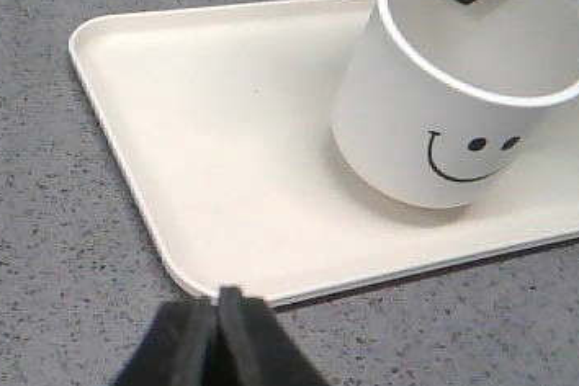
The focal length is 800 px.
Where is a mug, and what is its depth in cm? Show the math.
Location: (448, 85)
Endpoints: (357, 43), (543, 115)
Span in pixels = √((543 - 357)² + (115 - 43)²) = 199 px
Real span ≈ 8.2 cm
Depth = focal length · real span / span in pixels = 800 · 8.2 / 199 = 33.0 cm
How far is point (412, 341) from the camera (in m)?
0.331
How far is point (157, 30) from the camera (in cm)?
47.5
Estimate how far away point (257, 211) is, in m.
0.372
